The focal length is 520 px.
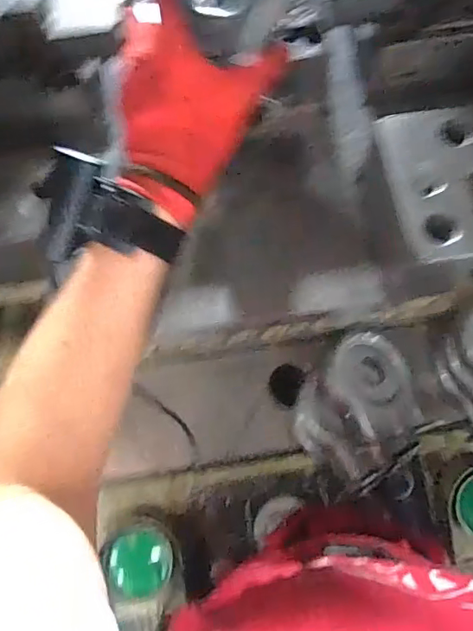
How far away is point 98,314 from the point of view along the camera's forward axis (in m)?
0.301

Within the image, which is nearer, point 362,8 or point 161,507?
point 362,8

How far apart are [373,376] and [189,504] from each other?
0.240 metres

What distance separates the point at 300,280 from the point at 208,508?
26.7cm

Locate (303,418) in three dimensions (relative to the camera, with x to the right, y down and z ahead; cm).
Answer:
(7.1, 10.8, 55.8)

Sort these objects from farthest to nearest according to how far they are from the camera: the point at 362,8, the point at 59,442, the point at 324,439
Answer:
the point at 324,439
the point at 362,8
the point at 59,442

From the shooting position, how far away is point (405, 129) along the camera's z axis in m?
0.408

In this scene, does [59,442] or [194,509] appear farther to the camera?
[194,509]

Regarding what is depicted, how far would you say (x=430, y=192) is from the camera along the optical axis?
0.397 m

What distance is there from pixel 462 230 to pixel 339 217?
0.467 ft

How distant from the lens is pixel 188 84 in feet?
0.968

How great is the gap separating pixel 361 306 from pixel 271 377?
0.134m

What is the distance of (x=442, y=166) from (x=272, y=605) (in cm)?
32.8

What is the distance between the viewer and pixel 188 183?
30.3 centimetres

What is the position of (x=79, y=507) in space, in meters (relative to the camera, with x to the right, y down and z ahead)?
(-0.091, 0.112, 0.318)

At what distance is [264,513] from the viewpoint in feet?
1.872

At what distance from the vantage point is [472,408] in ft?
1.760

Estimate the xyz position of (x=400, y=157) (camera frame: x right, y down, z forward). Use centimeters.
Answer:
(13.2, -12.8, 40.4)

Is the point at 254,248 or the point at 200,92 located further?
the point at 254,248

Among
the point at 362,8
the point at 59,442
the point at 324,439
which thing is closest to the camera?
the point at 59,442

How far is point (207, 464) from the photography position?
584mm

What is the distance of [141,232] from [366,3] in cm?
33.3

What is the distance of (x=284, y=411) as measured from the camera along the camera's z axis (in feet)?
1.893
